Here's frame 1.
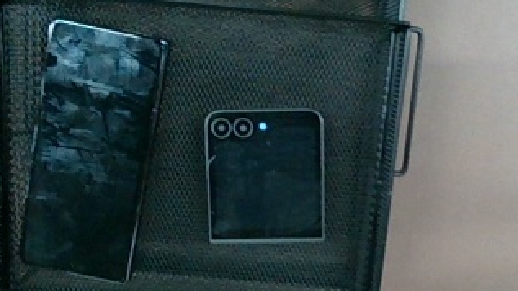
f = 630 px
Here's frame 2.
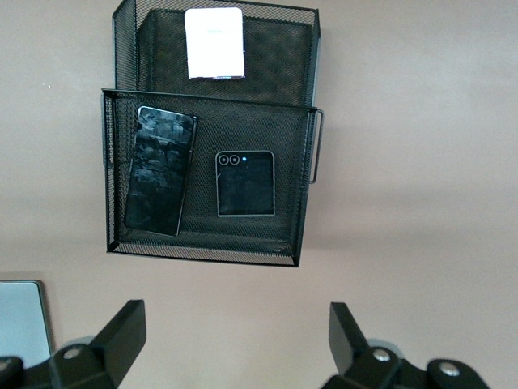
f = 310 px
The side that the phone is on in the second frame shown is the left.
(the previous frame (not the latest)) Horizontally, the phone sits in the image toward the left.
